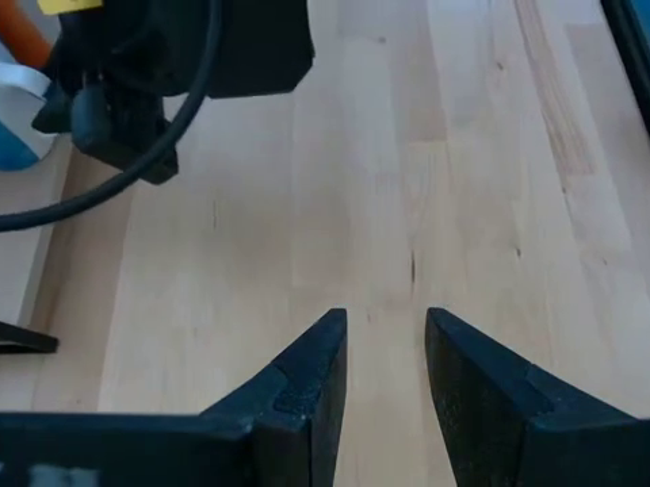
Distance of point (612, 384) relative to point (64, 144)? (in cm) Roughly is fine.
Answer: 46 cm
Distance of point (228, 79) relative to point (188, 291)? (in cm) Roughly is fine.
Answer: 20 cm
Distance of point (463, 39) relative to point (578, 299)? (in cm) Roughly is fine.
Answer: 28 cm
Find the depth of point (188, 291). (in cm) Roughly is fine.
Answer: 35 cm
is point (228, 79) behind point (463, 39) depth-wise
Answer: no
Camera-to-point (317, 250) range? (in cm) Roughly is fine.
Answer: 36 cm
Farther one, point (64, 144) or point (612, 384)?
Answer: point (64, 144)
